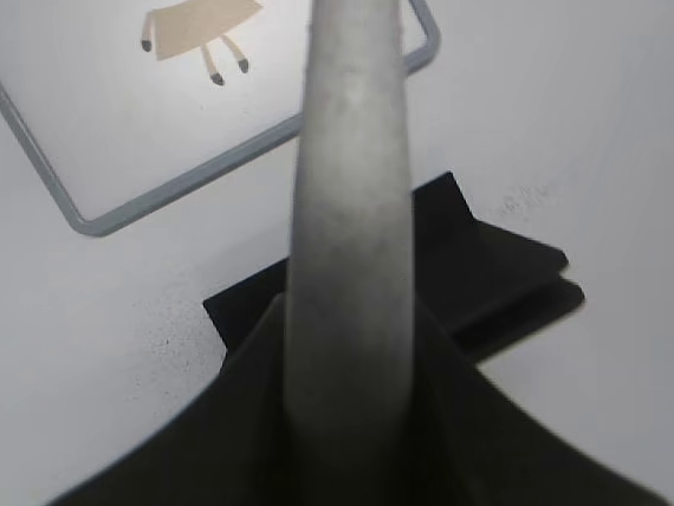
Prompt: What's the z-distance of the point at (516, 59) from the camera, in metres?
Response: Roughly 0.307 m from the viewpoint.

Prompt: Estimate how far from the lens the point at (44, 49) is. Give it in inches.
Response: Looks like 11.5 in.

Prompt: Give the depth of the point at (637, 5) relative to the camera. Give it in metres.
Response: Maybe 0.305 m.

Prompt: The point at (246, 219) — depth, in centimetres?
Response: Roughly 31.7 cm from the viewpoint.

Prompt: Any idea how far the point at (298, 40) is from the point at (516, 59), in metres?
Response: Close to 0.117 m.

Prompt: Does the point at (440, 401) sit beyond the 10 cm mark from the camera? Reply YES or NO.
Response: NO

